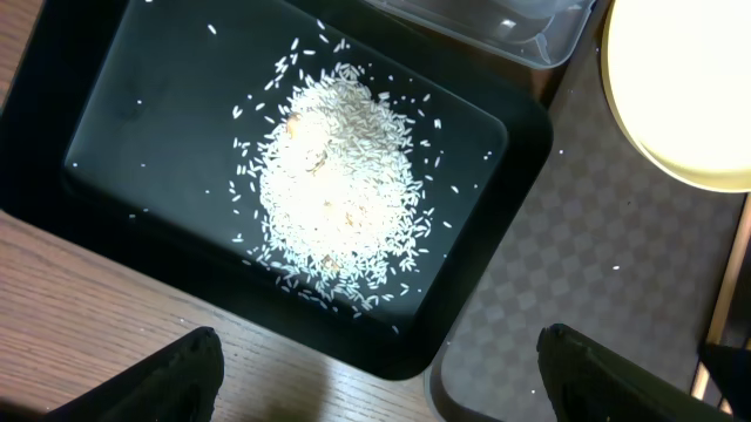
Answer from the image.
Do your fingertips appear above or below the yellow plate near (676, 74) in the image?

below

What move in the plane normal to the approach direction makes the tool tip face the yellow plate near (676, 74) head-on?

0.197 metres right and 0.044 metres up

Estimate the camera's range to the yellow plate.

~0.249 metres

